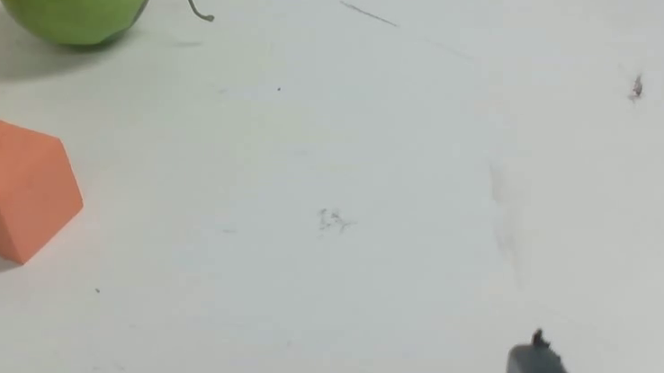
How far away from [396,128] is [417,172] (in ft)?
0.095

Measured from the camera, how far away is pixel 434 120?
35.3 cm

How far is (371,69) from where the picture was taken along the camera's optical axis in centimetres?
38.4

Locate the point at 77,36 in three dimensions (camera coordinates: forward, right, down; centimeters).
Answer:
(38.7, -12.1, -7.1)

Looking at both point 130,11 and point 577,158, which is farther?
point 130,11

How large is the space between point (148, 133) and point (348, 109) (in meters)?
0.089

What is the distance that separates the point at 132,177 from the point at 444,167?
0.128m

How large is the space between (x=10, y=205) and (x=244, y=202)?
0.087 meters

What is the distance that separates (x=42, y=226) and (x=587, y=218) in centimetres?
20.4

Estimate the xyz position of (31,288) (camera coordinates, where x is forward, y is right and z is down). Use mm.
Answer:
(295, -110, 37)

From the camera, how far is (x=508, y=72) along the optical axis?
0.376 m

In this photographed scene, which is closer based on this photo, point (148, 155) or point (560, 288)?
point (560, 288)

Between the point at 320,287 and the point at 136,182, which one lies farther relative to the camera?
the point at 136,182

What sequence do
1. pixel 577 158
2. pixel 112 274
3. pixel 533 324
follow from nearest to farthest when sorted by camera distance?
pixel 533 324 → pixel 112 274 → pixel 577 158

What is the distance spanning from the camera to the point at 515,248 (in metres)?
0.296

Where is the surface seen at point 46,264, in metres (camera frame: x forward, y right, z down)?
(0.303, -0.107, 0.029)

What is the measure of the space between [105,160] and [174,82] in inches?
2.35

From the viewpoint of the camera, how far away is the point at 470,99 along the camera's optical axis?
363 millimetres

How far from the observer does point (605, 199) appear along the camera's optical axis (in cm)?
31.1

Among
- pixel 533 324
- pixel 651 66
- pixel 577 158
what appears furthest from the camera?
pixel 651 66

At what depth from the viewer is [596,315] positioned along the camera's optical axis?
27.2 cm

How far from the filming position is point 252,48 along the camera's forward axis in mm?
404

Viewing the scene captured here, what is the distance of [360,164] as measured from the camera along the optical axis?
335 millimetres
